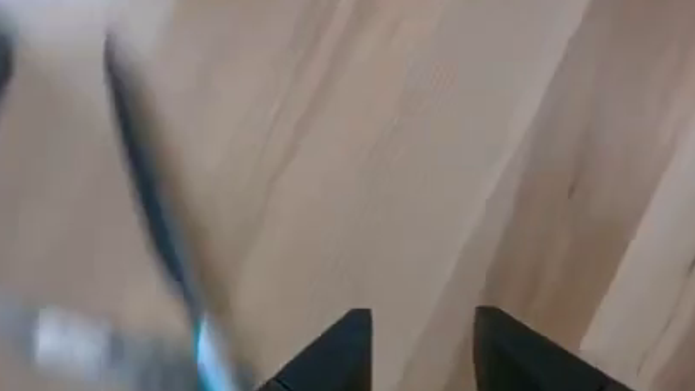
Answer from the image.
- closer one? the point at (635, 280) / the point at (71, 222)
- Should be the point at (635, 280).
- Where along the depth axis is the point at (313, 384), counting from the camera? A rough figure will do.
- 71 mm or so.
- What's the as-the-crow-flies distance from the point at (48, 45) to the light blue handle near (170, 275)? A rough figure will do.
- I'd say 99 mm.
- Camera-to-light blue handle near (170, 275) range? A rough figure will do.
- Maybe 190 mm.
